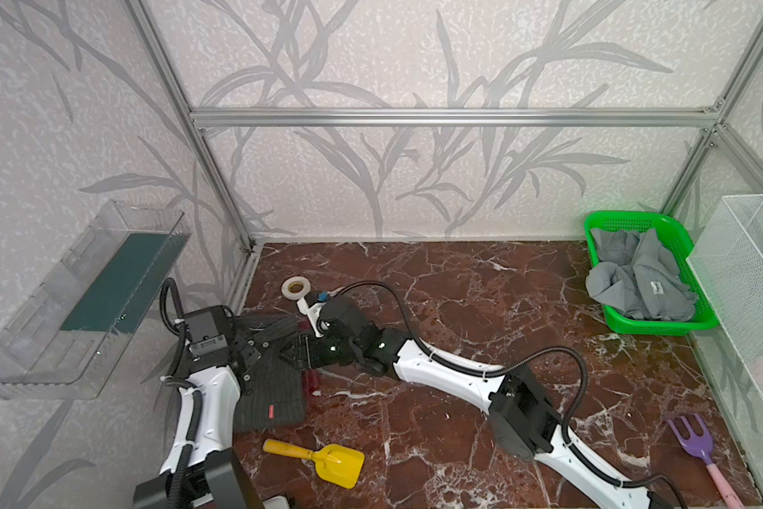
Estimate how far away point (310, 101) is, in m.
0.964
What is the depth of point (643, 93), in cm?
96.0
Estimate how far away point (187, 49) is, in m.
0.870
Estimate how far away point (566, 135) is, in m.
1.039
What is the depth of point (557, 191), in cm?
117.4
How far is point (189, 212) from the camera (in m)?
1.022
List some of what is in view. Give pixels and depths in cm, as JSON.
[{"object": "green plastic basket", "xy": [645, 281], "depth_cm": 104.8}]
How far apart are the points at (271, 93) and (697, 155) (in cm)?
101.8
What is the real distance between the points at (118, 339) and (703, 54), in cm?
120.2
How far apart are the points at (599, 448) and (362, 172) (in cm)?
85.4
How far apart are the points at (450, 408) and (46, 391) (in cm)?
67.3
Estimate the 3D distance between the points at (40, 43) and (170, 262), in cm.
36.3
